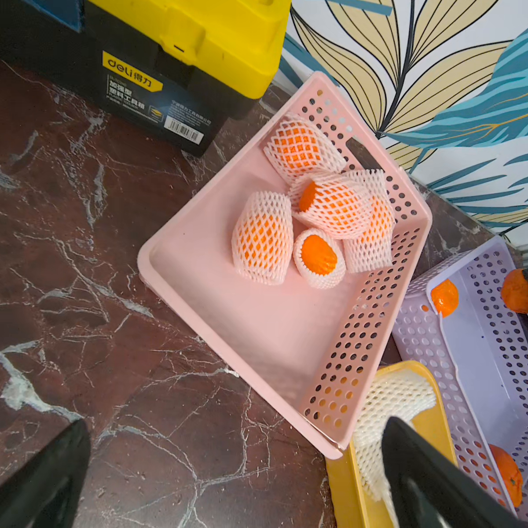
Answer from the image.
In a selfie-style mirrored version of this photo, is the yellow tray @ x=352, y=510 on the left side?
yes
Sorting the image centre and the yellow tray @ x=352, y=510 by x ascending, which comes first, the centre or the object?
the centre
